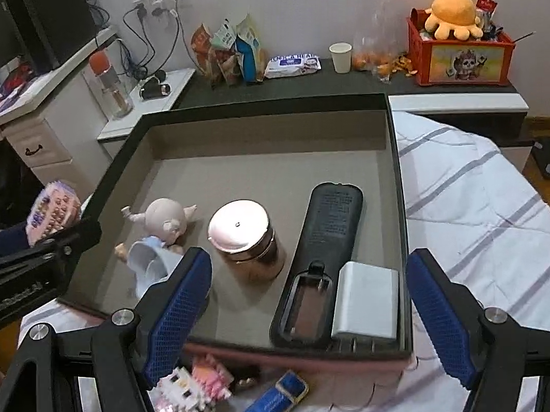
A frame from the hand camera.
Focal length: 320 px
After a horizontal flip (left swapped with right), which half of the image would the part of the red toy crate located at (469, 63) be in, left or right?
Left
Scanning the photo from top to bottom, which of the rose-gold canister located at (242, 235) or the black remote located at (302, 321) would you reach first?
The rose-gold canister
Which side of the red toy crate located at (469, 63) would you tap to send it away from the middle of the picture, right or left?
Left
